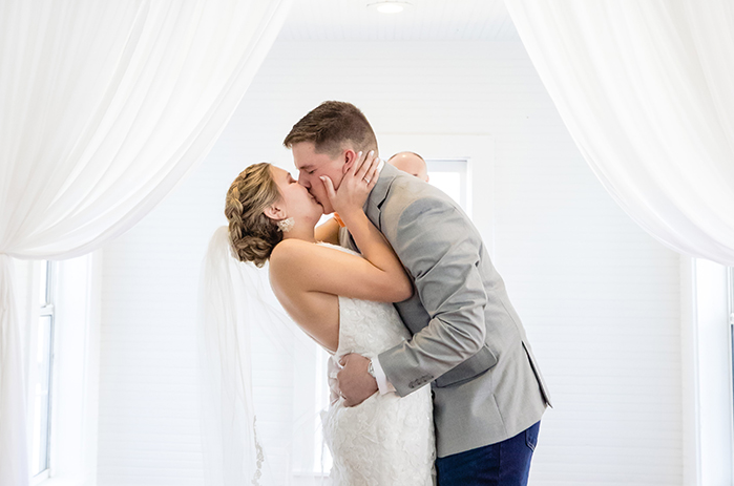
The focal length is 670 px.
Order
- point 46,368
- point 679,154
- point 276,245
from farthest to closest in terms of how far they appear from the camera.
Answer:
1. point 46,368
2. point 679,154
3. point 276,245

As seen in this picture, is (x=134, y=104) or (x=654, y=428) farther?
(x=654, y=428)

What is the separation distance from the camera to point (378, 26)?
12.5 ft

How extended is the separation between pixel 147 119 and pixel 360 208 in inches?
45.1

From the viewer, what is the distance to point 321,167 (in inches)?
74.5

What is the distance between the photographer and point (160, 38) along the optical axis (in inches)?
101

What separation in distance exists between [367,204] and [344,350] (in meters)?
0.41

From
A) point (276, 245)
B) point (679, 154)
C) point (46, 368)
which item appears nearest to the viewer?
point (276, 245)

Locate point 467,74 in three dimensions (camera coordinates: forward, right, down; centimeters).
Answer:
(402, 59, -100)

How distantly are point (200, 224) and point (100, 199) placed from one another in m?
1.44

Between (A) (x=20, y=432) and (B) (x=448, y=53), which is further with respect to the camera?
(B) (x=448, y=53)

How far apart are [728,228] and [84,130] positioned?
2.42 metres

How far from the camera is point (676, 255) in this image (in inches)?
154

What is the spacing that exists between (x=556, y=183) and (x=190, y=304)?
7.42ft

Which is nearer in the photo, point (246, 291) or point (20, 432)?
point (246, 291)

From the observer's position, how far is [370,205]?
6.14ft

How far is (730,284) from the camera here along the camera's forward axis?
3583mm

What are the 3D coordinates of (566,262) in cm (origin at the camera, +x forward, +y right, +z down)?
(394, 116, 12)

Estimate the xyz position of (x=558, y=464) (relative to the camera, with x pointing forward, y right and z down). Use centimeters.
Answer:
(386, 109, 127)

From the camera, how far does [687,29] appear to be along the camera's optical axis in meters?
2.54

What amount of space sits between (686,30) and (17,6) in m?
2.54

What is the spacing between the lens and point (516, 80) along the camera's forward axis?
13.2ft

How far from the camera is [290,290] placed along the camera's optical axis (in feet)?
5.77
